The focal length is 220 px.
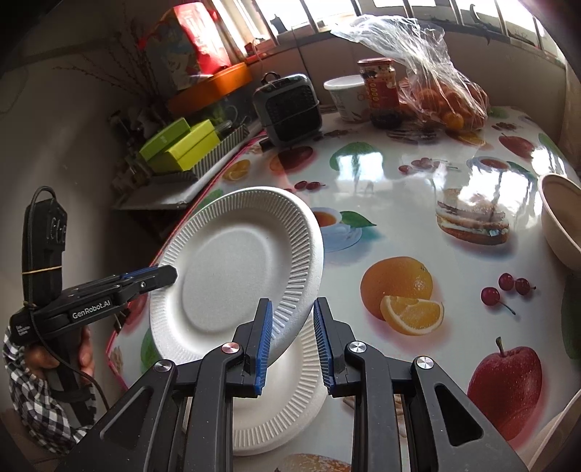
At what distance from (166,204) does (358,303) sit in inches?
20.44

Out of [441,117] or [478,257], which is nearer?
[478,257]

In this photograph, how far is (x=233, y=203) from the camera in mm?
196

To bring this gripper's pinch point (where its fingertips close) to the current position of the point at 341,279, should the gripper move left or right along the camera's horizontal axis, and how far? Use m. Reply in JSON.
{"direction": "right", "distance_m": 0.046}

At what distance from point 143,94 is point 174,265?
3.120 feet

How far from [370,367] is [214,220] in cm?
18.3

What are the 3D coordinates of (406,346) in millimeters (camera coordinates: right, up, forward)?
(89, -77, 142)

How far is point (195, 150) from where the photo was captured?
51.3cm

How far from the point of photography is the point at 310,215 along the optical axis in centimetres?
14.9

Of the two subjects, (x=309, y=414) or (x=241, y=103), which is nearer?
(x=309, y=414)

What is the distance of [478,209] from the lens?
0.595 ft

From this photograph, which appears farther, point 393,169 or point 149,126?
point 149,126

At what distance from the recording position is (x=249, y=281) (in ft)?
0.52

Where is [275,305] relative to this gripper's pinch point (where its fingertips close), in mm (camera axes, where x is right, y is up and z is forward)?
(-10, 0, 5)

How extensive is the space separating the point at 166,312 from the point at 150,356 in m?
0.12

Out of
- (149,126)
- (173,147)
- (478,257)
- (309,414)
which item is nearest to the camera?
(309,414)

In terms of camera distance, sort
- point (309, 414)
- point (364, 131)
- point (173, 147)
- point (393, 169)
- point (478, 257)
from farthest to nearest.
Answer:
1. point (173, 147)
2. point (364, 131)
3. point (393, 169)
4. point (478, 257)
5. point (309, 414)

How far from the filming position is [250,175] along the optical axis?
395 mm

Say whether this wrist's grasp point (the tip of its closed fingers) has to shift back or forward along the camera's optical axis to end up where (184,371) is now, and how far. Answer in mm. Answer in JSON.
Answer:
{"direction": "back", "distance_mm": 63}

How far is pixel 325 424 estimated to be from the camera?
126 millimetres

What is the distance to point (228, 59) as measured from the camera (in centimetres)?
54.0

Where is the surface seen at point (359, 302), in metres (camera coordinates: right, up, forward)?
(0.059, -0.048, 0.181)

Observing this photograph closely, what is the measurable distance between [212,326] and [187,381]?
3.85 inches

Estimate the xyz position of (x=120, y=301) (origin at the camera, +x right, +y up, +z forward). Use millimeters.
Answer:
(-123, -40, 123)

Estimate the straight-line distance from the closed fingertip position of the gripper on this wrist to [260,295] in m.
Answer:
0.03

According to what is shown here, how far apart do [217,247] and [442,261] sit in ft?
0.67

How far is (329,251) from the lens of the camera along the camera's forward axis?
226mm
